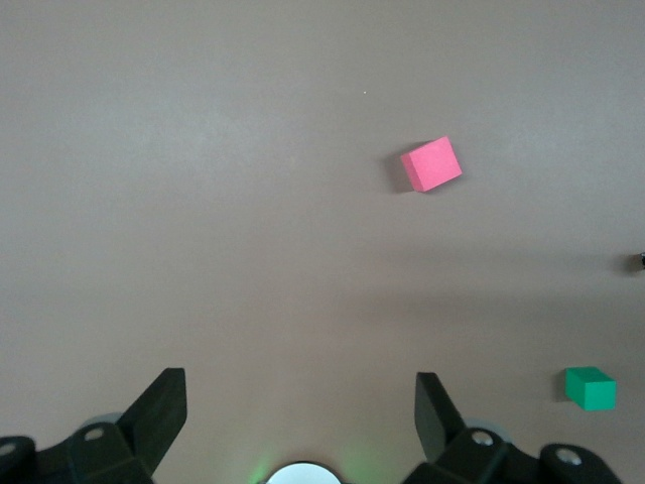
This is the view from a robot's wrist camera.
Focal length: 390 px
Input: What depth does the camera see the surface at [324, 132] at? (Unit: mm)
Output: 603 millimetres
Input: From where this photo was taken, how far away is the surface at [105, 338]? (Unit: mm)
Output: 653 millimetres
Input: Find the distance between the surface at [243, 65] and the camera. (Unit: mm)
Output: 587 millimetres
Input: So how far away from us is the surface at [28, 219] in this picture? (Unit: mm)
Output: 620 millimetres
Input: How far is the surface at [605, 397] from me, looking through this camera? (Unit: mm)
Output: 621 millimetres
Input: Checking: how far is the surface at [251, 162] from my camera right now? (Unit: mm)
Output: 610 millimetres
